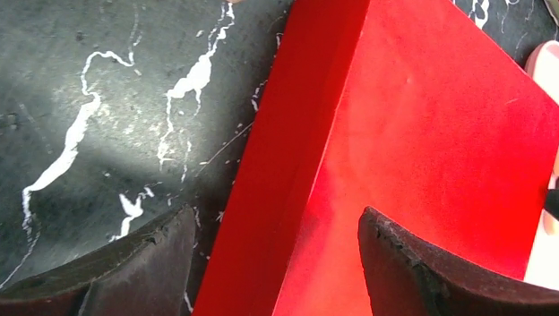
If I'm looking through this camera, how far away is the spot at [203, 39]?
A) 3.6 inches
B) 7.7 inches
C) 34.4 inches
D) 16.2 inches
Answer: B
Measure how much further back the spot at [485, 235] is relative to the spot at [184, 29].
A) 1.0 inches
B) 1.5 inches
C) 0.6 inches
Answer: B
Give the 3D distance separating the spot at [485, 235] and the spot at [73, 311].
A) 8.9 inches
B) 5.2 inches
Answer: A
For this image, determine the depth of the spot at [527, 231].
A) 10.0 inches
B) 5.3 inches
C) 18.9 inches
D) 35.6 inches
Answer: A
